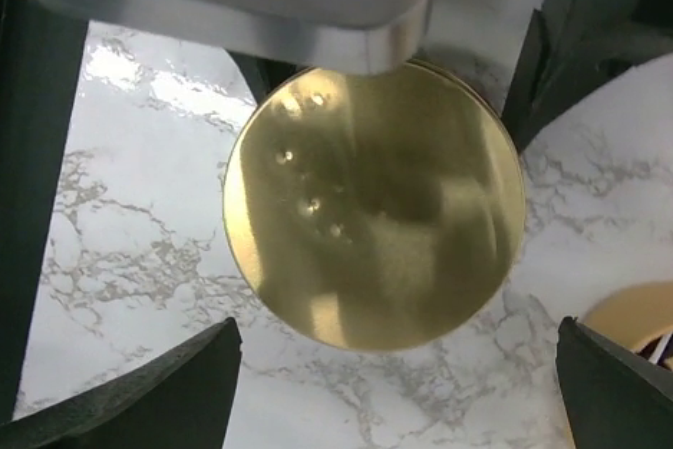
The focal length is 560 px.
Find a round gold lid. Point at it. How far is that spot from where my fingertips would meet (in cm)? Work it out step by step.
Where the fingertips would meet: pixel (396, 345), depth ≈ 14.9 cm
Round gold lid: pixel (375, 187), depth ≈ 15.0 cm
Ahead = object depth - fingertip depth = 15.0 - 14.9 = 0.1 cm
Right of the fingertips ≈ -0.6 cm
Down from the fingertips ≈ -4.2 cm
Straight-line distance = sqrt(ahead^2 + right^2 + down^2) = sqrt(0.1^2 + (-0.6)^2 + (-4.2)^2) = 4.2 cm
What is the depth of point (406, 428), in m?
0.254
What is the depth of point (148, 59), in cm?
19.9
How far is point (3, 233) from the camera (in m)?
0.227
